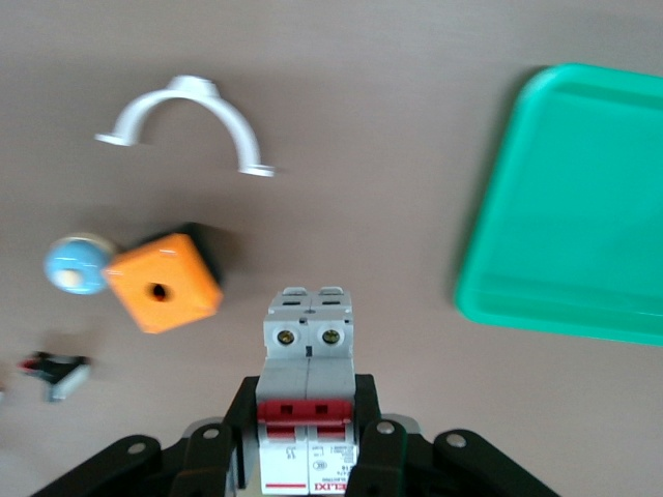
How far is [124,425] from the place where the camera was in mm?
543

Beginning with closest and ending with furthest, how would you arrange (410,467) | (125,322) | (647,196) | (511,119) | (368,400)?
(410,467) < (368,400) < (511,119) < (647,196) < (125,322)

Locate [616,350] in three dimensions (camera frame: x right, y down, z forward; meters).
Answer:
(0.354, 0.126, 0.497)

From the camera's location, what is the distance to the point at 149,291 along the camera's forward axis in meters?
0.38

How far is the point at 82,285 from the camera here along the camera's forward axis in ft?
1.32

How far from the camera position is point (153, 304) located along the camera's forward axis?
383 mm

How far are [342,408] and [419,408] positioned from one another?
17.49 inches

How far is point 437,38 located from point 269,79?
150 millimetres

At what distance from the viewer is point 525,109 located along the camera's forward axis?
34.3cm

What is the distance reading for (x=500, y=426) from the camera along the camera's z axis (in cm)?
55.3

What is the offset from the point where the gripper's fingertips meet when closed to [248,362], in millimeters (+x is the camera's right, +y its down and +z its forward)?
(-96, 81, 334)

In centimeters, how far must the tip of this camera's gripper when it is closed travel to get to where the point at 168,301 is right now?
26.4

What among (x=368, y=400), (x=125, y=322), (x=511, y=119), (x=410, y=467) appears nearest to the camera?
(x=410, y=467)

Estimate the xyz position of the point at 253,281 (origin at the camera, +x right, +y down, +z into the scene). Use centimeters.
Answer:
(-9.0, 3.5, 44.7)

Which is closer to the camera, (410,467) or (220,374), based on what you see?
(410,467)

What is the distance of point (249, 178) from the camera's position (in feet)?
1.30

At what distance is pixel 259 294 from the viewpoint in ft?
1.49

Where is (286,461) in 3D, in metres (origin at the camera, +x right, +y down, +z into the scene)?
(-0.017, 0.077, 0.144)

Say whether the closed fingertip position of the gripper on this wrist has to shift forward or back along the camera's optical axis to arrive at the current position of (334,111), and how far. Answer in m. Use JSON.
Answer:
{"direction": "forward", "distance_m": 0.206}

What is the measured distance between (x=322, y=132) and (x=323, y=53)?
67mm

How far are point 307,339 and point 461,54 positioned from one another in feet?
1.01

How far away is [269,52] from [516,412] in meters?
0.54

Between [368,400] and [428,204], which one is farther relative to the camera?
[428,204]

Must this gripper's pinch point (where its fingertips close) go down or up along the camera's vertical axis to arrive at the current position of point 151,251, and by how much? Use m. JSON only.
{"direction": "up", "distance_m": 0.059}

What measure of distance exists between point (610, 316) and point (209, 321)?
46.4cm

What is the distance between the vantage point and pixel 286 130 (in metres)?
0.38
